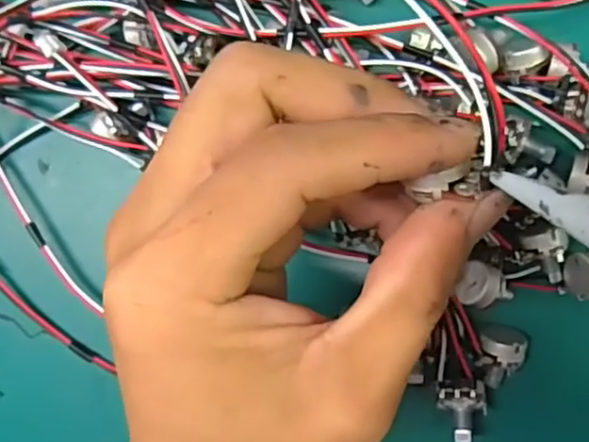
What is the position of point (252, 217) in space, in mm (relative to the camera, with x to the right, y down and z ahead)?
(-8, -1, 132)

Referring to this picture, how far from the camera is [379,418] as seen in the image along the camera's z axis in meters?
0.145

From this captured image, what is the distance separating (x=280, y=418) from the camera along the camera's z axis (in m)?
0.142

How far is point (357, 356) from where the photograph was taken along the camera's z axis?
14.2 cm

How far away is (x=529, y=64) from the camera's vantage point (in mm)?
217

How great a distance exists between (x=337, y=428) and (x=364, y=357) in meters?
0.016

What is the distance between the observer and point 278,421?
0.467 ft

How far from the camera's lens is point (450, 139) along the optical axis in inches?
5.38

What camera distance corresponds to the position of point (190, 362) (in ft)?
0.449

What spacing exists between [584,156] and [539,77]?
0.031 meters

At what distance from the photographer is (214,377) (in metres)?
0.139

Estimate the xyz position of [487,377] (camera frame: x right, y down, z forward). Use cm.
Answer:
(6.9, 5.5, 23.3)

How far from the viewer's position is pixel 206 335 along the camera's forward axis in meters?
0.135

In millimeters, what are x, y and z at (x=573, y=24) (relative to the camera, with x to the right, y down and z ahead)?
(104, -72, 237)
